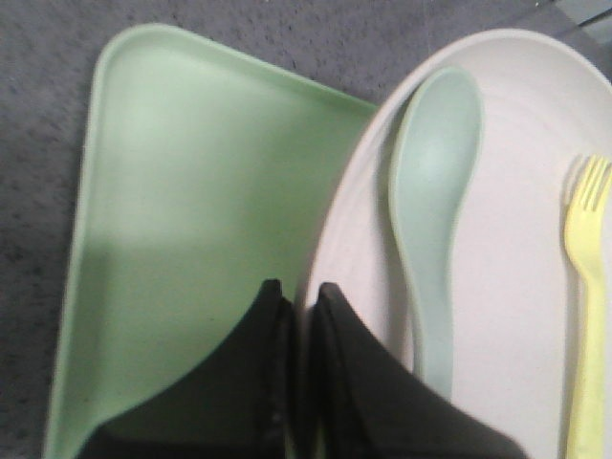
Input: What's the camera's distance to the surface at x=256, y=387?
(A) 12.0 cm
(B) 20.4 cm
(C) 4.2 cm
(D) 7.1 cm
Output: D
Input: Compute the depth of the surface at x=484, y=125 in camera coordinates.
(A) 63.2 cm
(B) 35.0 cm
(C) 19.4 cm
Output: C
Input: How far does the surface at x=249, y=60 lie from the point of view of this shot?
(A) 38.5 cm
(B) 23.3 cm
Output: B
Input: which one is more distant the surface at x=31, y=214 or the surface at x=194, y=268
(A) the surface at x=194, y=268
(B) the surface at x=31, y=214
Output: A
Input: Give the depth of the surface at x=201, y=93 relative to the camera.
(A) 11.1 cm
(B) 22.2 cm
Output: B
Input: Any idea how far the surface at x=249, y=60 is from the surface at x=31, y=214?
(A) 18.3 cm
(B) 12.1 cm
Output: B
